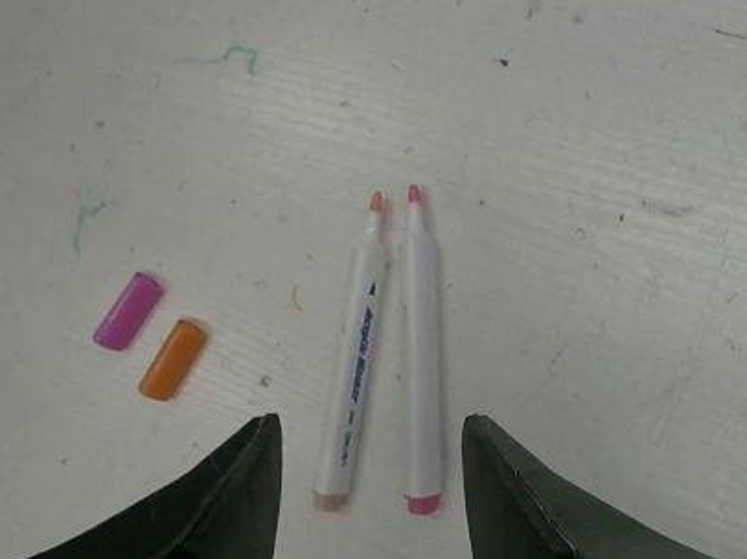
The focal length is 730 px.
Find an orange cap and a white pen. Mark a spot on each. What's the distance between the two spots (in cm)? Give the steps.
Orange cap: at (184, 342), depth ≈ 26.8 cm
White pen: at (359, 311), depth ≈ 24.8 cm
Difference across the image ≈ 6.6 cm
Depth difference = 26.8 - 24.8 = 2.0 cm
Total distance = sqrt(difference across the image^2 + depth difference^2) = sqrt(6.6^2 + 2.0^2) = 6.9 cm
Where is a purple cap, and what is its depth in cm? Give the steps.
Pixel: (144, 291)
Edge pixels: (107, 346), (151, 278)
Apparent size = sqrt((151 - 107)^2 + (346 - 278)^2) = 81 px
Physical size ≈ 3.1 cm
Depth = focal length * physical size / apparent size = 730 * 3.1 / 81 = 27.9 cm
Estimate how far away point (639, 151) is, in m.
0.235
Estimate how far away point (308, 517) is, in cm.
26.3
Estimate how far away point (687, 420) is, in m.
0.230
